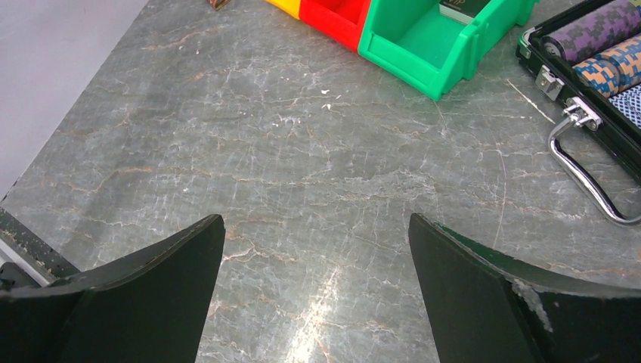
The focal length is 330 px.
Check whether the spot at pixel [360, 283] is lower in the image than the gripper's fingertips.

yes

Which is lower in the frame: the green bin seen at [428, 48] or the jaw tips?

the jaw tips

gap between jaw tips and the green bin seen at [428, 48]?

0.330 m

